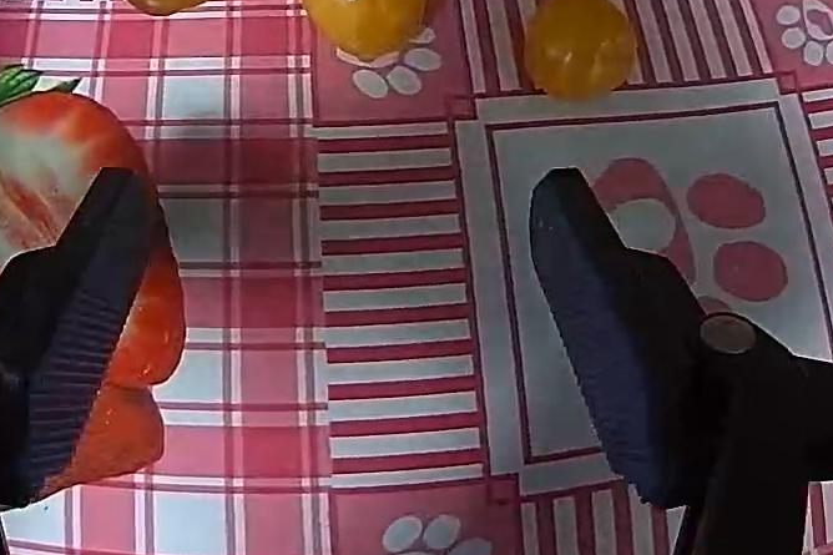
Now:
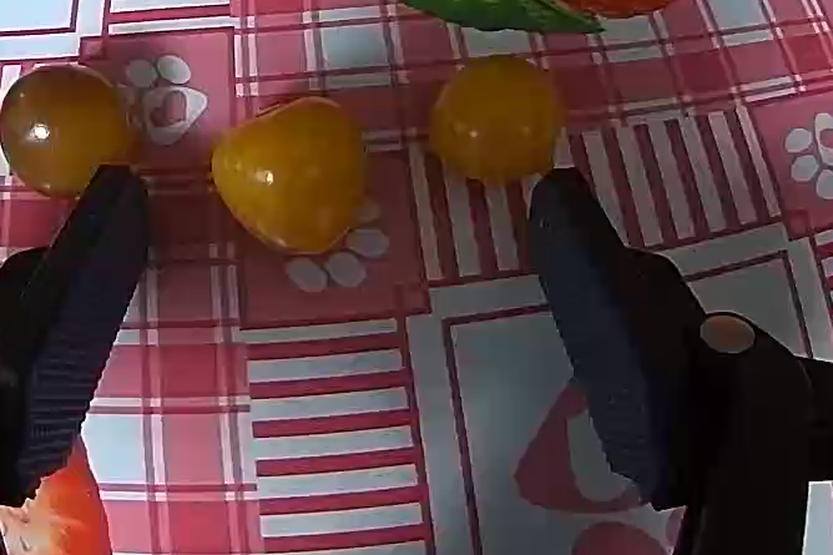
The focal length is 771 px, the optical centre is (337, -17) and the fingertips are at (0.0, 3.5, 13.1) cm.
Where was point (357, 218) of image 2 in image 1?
[414, 39]
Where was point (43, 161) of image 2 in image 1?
out of view
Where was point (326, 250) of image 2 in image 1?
[387, 63]
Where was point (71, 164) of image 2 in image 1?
out of view
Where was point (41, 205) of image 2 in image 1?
[141, 23]
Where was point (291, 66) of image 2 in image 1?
out of view
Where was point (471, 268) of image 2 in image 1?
[511, 85]
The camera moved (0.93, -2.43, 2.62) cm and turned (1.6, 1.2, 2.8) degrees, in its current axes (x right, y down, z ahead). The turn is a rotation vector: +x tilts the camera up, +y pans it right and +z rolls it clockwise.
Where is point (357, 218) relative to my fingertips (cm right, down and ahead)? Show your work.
Match in image 1: (414, 39)
Lens distortion: small
Corrected for the turn = (414, 39) rotated by (-1.6, -1.2, -2.8) degrees = (401, 57)
Parallax in y = 57 - 218 = -161 px
Pixels from centre = 57 - (-17) = 74 px
Depth = (focal length × move down - pixels from centre × move ahead) / parallax = (771 × (-2.43) - 74 × 2.62) / (-161) = (-1873.53 - 193.88) / (-161) = -2067.41 / (-161) = 12.8 cm
Right of the camera = (x - centre x) × depth / focal length = (357 - 337) × 12.8 / 771 = 0.3 cm
Down from the camera = (y - centre y) × depth / focal length = (218 - (-17)) × 12.8 / 771 = 3.9 cm
From the fingertips = (right, down, depth) - fingertips = (0.3, 3.9, 12.8) - (0.0, 3.5, 13.1) = (0.3, 0.4, -0.3) cm
Between the fingers? yes
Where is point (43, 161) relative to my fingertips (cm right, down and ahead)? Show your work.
Match in image 1: out of view, so can't triangulate
Depth by eye ≈ 11.3 cm
Right of the camera ≈ -4.6 cm
Down from the camera ≈ 2.8 cm
From the fingertips = (right, down, depth) - fingertips = (-4.6, 2.8, 11.3) - (0.0, 3.5, 13.1) = (-4.6, -0.7, -1.8) cm
Between the fingers? maybe
